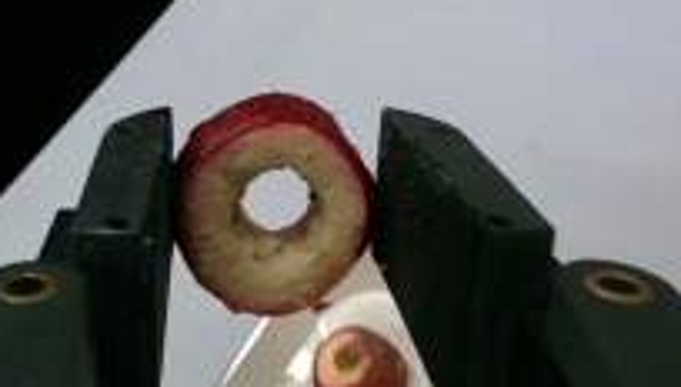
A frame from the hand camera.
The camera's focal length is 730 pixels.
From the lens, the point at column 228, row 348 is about 29.8 cm away.
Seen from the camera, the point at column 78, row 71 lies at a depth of 128.7 cm.
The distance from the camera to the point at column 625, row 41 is 30.2 cm.
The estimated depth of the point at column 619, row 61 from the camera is 29.7 cm.
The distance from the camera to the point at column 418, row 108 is 33.8 cm.
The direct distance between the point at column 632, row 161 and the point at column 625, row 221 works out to 2.5 cm.
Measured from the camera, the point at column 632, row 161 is 26.3 cm away.
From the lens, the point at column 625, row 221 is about 24.9 cm away.
